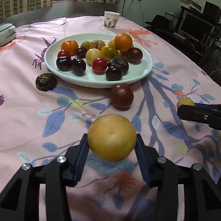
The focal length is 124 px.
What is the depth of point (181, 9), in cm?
101.2
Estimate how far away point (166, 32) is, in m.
0.97
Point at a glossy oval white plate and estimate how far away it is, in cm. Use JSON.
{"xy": [131, 79], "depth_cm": 20.2}
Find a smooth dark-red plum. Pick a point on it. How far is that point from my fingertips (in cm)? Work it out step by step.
Where the fingertips would meet: at (111, 136), depth ≈ 13.1 cm
Smooth dark-red plum: at (122, 96), depth ≈ 18.2 cm
Forward = object depth - fingertip depth = 18.2 - 13.1 = 5.1 cm
Right of the fingertips ≈ 1.6 cm
Down from the fingertips ≈ -4.7 cm
Distance = √(forward² + right² + down²) = √(5.1² + 1.6² + (-4.7)²) = 7.1 cm
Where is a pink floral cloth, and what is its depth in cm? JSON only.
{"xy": [11, 118], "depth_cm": 15.8}
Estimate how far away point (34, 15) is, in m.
0.74
